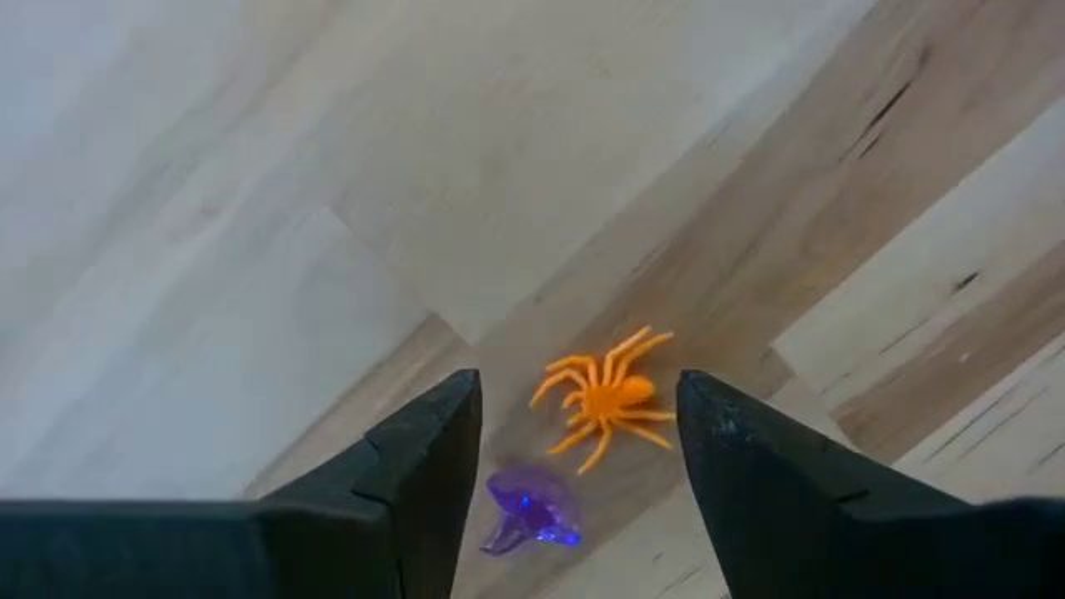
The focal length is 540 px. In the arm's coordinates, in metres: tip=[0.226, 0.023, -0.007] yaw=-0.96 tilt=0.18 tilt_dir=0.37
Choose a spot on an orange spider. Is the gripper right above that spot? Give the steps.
Orange spider: at (608, 395)
Going straight down, the gripper lands at: (582, 390)
Gap right in the picture ≈ 0.005 m
Gap up in the picture ≈ -0.001 m
Picture right, in the arm's axes = (cos(yaw), sin(yaw)) = (cos(-0.96), sin(-0.96)) = (0.574, -0.819)
Picture up, in the arm's axes = (-sin(yaw), cos(yaw)) = (0.819, 0.574)
Move = gap right * picture right + gap up * picture up = 0.005 * (0.574, -0.819) + (-0.001) * (0.819, 0.574) = (0.002, -0.005) m
Target = tip + move = (0.226, 0.023) + (0.002, -0.005) = (0.228, 0.018) m
Distance to move = sqrt(0.002^2 + (-0.005)^2) = 0.005 m
Lined up (within 0.02 m)? 0.005 < 0.02, so yes
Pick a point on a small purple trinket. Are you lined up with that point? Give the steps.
Small purple trinket: at (531, 509)
Going straight down, the gripper lands at: (582, 390)
Gap right in the picture ≈ -0.011 m
Gap up in the picture ≈ -0.029 m
Picture right, in the arm's axes = (cos(yaw), sin(yaw)) = (cos(-0.96), sin(-0.96)) = (0.574, -0.819)
Picture up, in the arm's axes = (-sin(yaw), cos(yaw)) = (0.819, 0.574)
Move = gap right * picture right + gap up * picture up = -0.011 * (0.574, -0.819) + (-0.029) * (0.819, 0.574) = (-0.030, -0.008) m
Target = tip + move = (0.226, 0.023) + (-0.030, -0.008) = (0.196, 0.015) m
Distance to move = sqrt((-0.030)^2 + (-0.008)^2) = 0.031 m
Lined up (within 0.02 m)? 0.031 >= 0.02, so no
